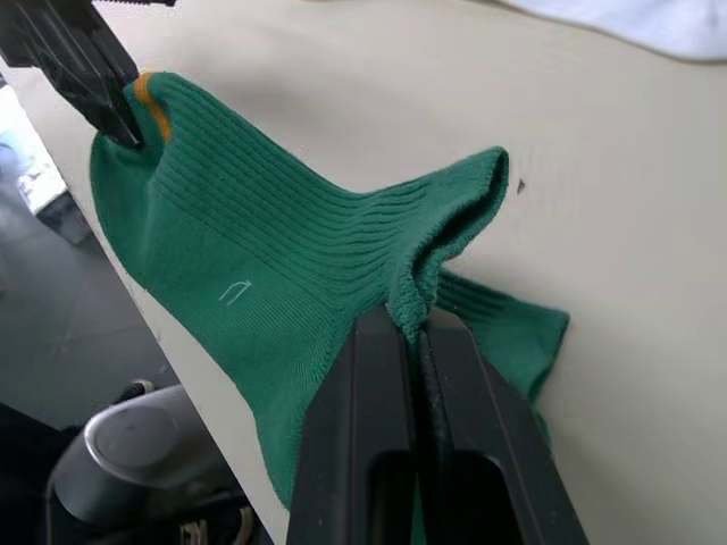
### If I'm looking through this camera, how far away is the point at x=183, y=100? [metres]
About 0.153 metres.

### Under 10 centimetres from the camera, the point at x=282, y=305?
No.

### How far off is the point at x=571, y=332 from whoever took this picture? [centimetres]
About 15.0 centimetres.

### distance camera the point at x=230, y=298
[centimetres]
About 15.4 centimetres.

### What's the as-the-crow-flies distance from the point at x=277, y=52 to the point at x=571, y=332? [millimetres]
About 246 millimetres.

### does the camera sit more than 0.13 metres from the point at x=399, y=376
No.

